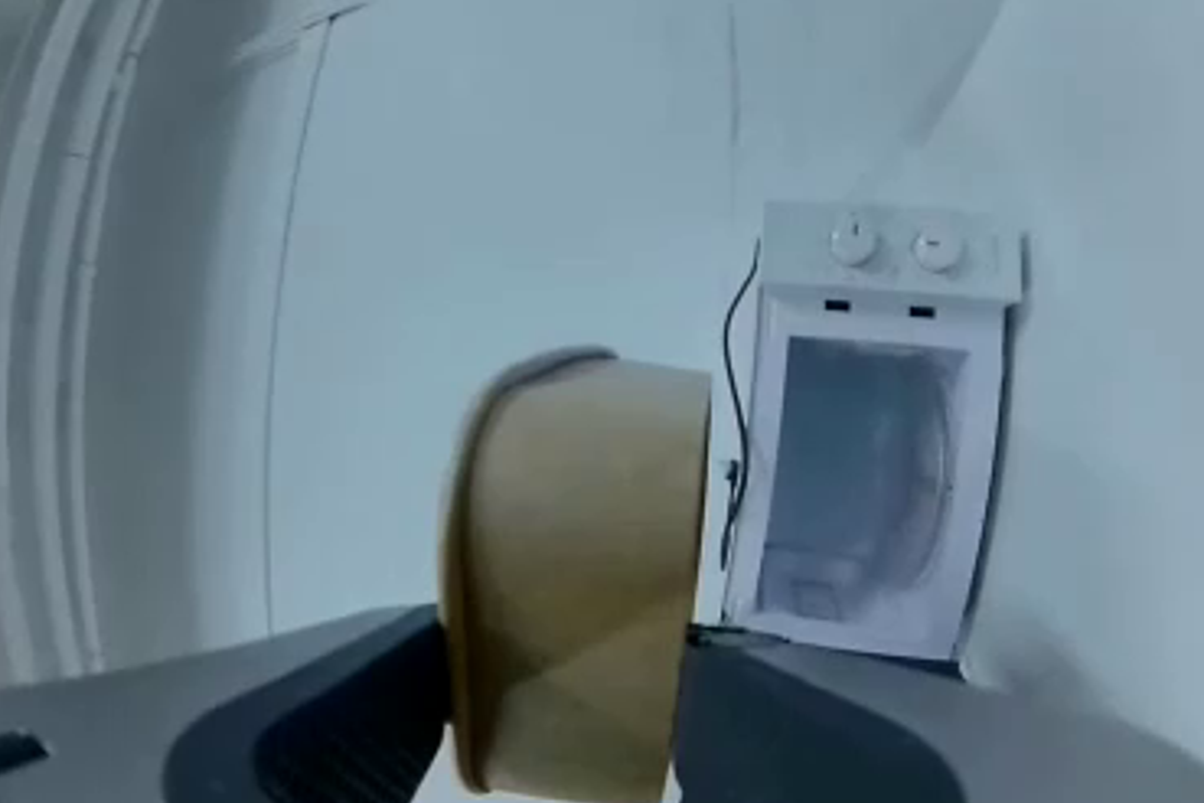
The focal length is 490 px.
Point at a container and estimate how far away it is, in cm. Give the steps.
Position in the image: (569, 572)
Endpoints: (440, 559), (693, 591)
Apparent size = sqrt((693 - 440)^2 + (591 - 559)^2) = 255 px
True size ≈ 4.7 cm
Depth = focal length * true size / apparent size = 490 * 4.7 / 255 = 9.0 cm
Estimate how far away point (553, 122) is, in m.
0.94
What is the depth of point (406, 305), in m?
1.08
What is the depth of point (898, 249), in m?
0.40
